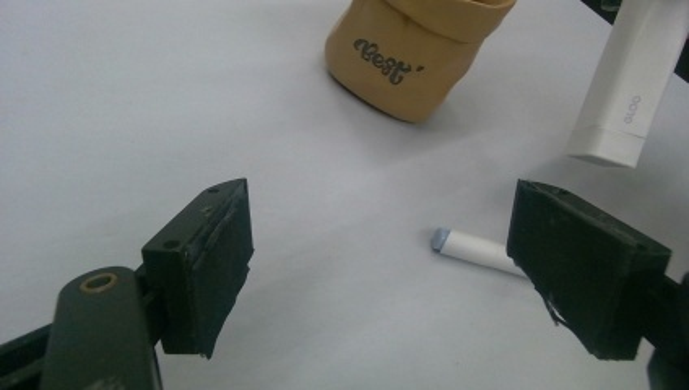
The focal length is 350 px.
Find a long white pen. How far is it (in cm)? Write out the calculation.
Position in the image: (455, 244)
Endpoints: (477, 264), (484, 239)
Size in the image = sqrt((484 - 477)^2 + (264 - 239)^2) = 26 px
Real size: about 1.2 cm
Distance = focal length * real size / size in the image = 350 * 1.2 / 26 = 16.2 cm
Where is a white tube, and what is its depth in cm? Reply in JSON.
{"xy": [647, 39], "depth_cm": 13.2}
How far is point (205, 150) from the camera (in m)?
0.17
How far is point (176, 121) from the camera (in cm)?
17.0
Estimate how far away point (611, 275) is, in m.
0.07
